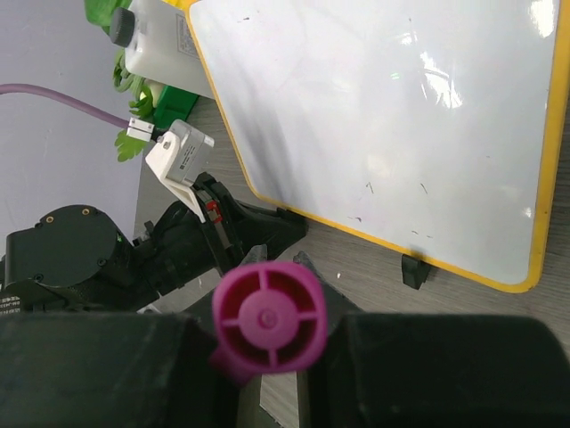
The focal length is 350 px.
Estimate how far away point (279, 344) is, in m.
0.049
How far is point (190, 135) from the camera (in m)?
0.256
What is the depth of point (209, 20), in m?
0.287
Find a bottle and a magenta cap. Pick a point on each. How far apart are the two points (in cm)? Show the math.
Bottle: pixel (151, 28), depth ~ 34.6 cm
Magenta cap: pixel (268, 305), depth ~ 5.1 cm
Gap in the image plane ~ 23.8 cm
Depth gap = 34.6 - 5.1 = 29.5 cm
Distance = sqrt(gap in the image plane**2 + depth gap**2) = sqrt(23.8**2 + 29.5**2) = 37.9 cm
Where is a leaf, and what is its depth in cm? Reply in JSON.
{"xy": [129, 146], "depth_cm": 55.2}
